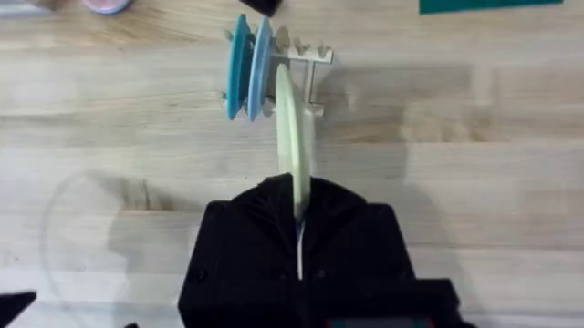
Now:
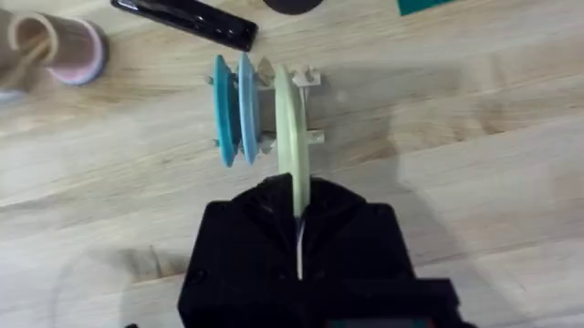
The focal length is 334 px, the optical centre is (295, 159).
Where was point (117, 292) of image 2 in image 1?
[108, 216]
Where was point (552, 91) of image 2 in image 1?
[540, 114]
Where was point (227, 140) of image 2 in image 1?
[234, 98]
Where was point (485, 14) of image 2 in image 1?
[497, 29]
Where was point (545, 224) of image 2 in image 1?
[503, 232]
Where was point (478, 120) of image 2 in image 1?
[466, 126]
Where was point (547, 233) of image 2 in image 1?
[502, 240]
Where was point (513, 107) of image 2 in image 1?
[501, 121]
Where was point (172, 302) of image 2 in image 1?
[154, 234]
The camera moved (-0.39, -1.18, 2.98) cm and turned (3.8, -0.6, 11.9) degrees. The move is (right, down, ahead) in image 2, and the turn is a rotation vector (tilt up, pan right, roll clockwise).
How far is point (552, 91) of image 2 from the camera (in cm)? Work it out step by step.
In image 1: (540, 114)
Lens distortion: small
Corrected for the turn = (540, 114) rotated by (-3.8, 0.6, -11.9) degrees = (530, 86)
Parallax in x = 530 - 552 = -22 px
Pixels from centre = 530 - 295 = 235 px
Depth = (focal length · move right - pixels from centre · move ahead) / parallax = (334 · (-0.39) - 235 · 2.98) / (-22) = (-130.26 - 700.3) / (-22) = -830.56 / (-22) = 37.8 cm
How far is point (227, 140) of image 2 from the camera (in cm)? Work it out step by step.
In image 1: (234, 98)
Lens distortion: small
Corrected for the turn = (234, 98) rotated by (-3.8, 0.6, -11.9) degrees = (229, 134)
Parallax in y = 134 - 140 = -6 px, too small to triangulate
Depth by eye ≈ 30.4 cm
